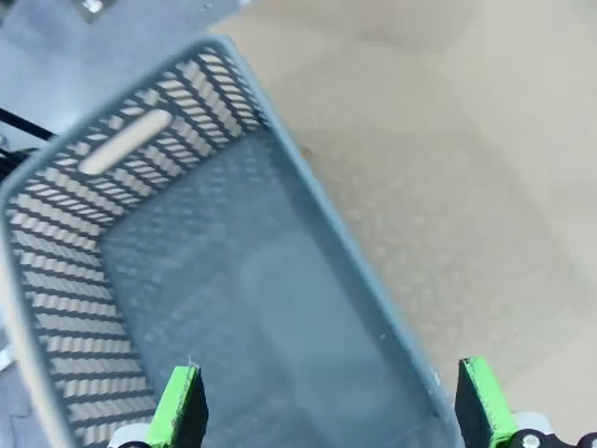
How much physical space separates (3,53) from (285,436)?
8.080ft

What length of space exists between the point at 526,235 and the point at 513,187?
40 millimetres

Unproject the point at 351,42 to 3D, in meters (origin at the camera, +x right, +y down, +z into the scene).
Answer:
(0.048, -0.169, 0.410)

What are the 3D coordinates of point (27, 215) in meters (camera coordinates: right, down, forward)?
(-0.219, -0.007, 0.336)

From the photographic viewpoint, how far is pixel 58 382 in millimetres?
275

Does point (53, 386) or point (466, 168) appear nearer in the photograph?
point (53, 386)

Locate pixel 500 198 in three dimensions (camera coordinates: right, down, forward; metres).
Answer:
(0.158, -0.020, 0.343)

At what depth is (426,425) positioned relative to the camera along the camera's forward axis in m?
0.299

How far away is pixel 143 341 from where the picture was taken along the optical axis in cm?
38.9

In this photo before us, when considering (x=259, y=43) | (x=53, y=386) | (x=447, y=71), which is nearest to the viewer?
(x=53, y=386)

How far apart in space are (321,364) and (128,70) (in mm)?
1619

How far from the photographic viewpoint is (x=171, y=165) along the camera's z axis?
39.2cm

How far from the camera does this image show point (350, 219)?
371 mm

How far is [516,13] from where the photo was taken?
0.375 meters

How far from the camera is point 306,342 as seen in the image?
1.158 ft

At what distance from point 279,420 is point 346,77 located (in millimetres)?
296

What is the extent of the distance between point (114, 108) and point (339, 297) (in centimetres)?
21.7

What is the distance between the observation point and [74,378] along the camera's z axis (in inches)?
11.47

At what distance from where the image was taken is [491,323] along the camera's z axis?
0.323m

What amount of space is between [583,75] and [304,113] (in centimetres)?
25.4

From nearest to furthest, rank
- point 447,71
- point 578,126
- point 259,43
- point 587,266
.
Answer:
point 587,266 < point 578,126 < point 447,71 < point 259,43

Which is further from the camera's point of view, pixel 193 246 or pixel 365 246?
pixel 193 246

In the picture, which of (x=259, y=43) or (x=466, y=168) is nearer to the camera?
(x=466, y=168)
